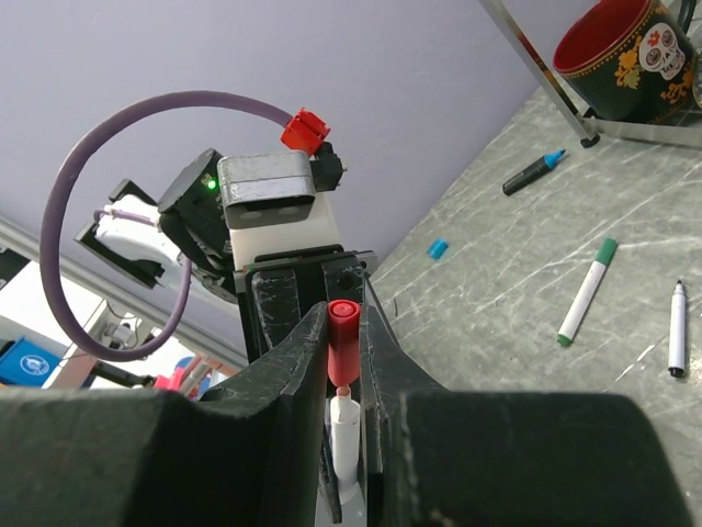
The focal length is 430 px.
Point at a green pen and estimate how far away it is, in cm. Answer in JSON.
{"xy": [584, 291], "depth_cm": 42.8}
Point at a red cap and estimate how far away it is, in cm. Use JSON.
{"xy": [343, 340], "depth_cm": 14.2}
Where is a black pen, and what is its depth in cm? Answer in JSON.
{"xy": [677, 329], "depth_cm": 34.1}
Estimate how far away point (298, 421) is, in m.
0.08
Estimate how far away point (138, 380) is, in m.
1.40
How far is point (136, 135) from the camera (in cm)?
70.5
